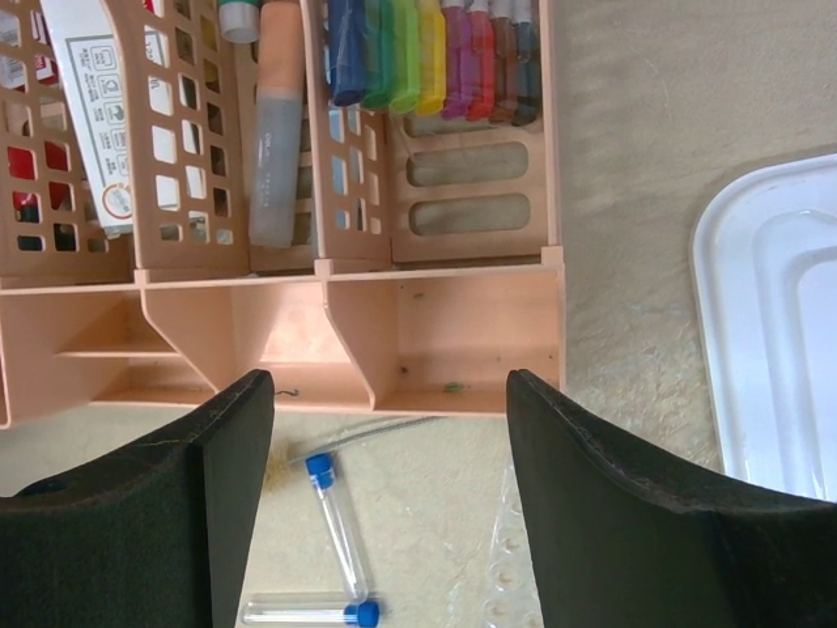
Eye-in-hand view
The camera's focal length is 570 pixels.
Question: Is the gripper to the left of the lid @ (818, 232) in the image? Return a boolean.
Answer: true

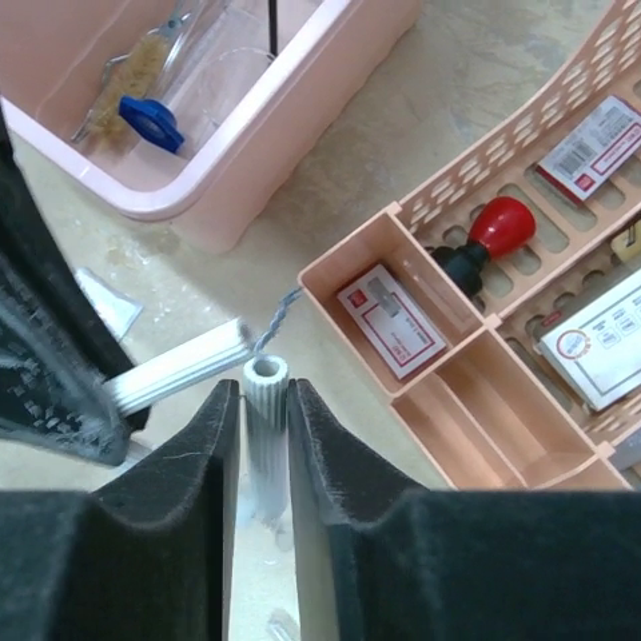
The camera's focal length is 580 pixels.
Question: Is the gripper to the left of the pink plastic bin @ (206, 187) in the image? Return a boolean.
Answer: false

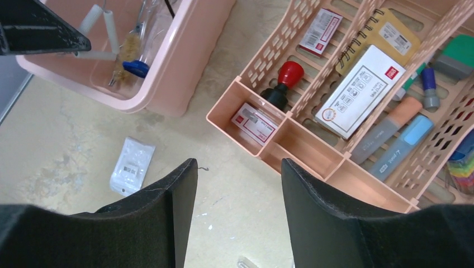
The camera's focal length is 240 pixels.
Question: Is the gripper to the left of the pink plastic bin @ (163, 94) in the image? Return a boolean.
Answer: false

